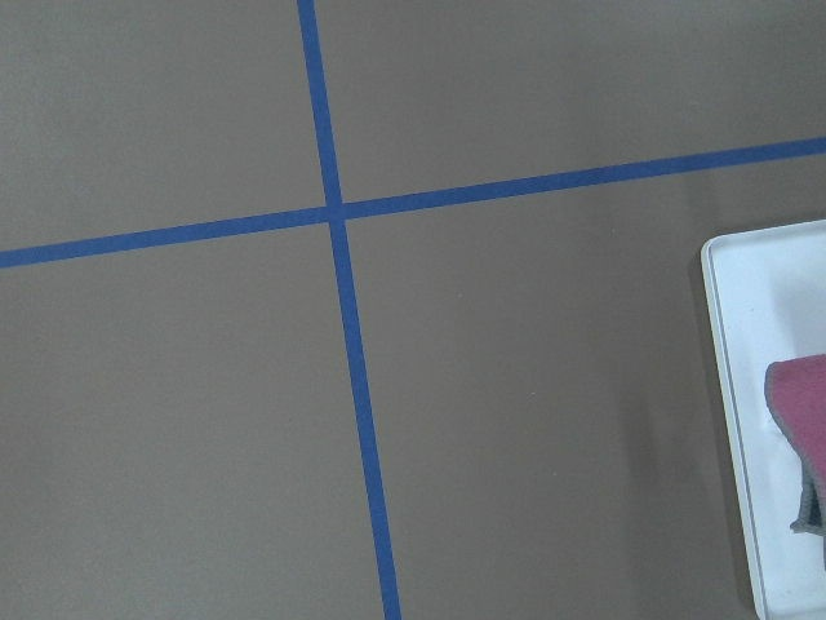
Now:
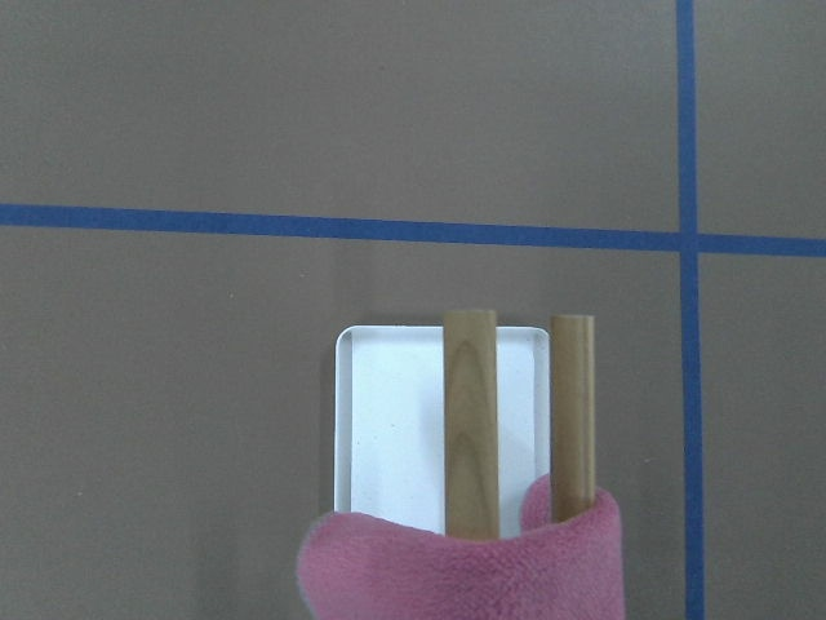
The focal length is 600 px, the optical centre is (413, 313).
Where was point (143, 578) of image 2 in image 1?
[588, 448]
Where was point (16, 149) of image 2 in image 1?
[438, 147]
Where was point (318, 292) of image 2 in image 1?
[677, 216]
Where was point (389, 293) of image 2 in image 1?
[731, 208]
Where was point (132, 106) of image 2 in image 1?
[514, 98]
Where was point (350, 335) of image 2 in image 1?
[710, 245]
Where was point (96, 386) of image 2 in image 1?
[528, 314]
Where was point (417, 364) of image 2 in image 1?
[764, 260]
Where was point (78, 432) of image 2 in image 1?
[522, 349]
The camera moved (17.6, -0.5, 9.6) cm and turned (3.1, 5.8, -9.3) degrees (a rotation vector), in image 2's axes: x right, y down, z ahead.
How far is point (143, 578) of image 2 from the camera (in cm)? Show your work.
Same point in image 1: (588, 448)
Lens distortion: small
Without the rotation = (588, 448) rotated by (-3.1, -5.8, 9.3) degrees = (500, 501)
Parallax in x = 500 - 143 = 357 px
Pixels from centre = 500 - 413 = 87 px
Depth = (focal length * move right - pixels from centre * move ahead) / parallax = (600 * 17.6 - 87 * 9.6) / 357 = (10560 - 835.2) / 357 = 9724.8 / 357 = 27.2 cm
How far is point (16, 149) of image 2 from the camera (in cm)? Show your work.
Same point in image 1: (438, 147)
Lens distortion: small
Without the rotation = (438, 147) rotated by (-3.1, -5.8, 9.3) degrees = (401, 183)
Parallax in x = 401 - 16 = 385 px
Pixels from centre = 401 - 413 = -12 px
Depth = (focal length * move right - pixels from centre * move ahead) / parallax = (600 * 17.6 - (-12) * 9.6) / 385 = (10560 - (-115.2)) / 385 = 10675.2 / 385 = 27.7 cm
